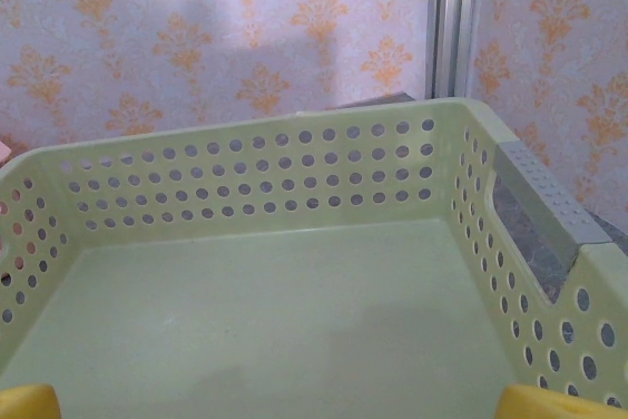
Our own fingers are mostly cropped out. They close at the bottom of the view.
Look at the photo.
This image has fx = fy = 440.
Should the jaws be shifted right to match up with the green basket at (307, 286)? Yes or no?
Yes.

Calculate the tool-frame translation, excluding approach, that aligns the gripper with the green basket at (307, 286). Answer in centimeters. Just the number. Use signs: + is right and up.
[1.9, -6.7]

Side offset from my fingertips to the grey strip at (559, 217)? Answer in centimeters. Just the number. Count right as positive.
9.8

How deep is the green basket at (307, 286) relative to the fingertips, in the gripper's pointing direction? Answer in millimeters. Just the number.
156

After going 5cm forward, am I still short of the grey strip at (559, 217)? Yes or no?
Yes.

